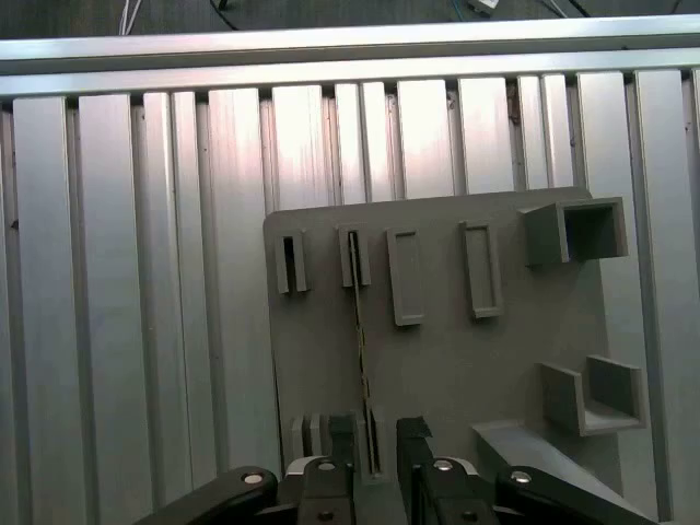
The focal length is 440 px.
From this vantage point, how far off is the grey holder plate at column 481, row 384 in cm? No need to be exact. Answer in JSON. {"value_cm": 27}
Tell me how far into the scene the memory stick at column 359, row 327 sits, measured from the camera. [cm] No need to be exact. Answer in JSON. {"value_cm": 26}
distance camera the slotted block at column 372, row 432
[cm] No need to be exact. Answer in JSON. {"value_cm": 25}
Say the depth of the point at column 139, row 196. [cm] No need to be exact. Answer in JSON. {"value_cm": 27}
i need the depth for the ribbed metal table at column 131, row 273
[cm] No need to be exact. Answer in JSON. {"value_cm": 27}
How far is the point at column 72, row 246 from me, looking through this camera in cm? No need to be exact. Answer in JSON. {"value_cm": 27}
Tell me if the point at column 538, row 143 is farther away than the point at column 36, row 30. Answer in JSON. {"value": false}
